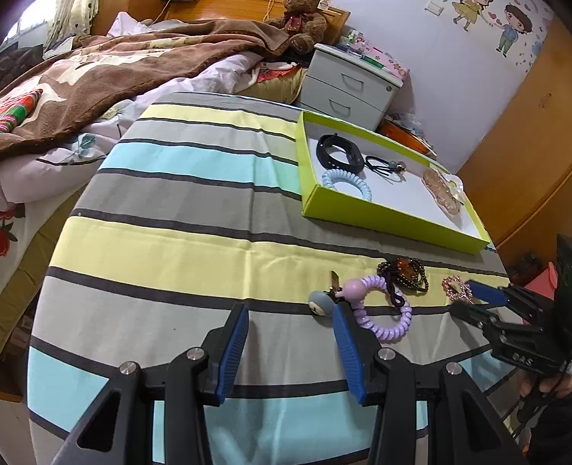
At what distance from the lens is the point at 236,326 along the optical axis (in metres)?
0.087

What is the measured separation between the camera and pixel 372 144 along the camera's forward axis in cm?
29.5

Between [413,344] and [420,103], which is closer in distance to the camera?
[413,344]

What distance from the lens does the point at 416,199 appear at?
0.278m

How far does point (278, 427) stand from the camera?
0.310 feet

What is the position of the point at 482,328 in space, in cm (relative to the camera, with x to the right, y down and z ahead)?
(17.6, 8.2, 14.2)

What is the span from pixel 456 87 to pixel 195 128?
1465 millimetres

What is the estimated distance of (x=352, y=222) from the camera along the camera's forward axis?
0.656 feet

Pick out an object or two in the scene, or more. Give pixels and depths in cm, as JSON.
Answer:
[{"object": "cloth", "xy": [186, 249], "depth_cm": 14.5}]

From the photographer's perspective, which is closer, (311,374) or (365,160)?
(311,374)

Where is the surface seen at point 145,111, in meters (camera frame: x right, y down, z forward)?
(-0.182, -0.161, 0.237)

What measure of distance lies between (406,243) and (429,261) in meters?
0.033

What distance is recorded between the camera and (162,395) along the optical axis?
5.3 centimetres

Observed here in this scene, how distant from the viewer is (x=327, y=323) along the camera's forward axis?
14.3 cm

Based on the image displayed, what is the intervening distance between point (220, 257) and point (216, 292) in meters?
0.025

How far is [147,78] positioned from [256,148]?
1.453ft

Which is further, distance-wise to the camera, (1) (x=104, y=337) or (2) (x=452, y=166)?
(2) (x=452, y=166)

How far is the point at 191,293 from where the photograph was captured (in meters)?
0.129
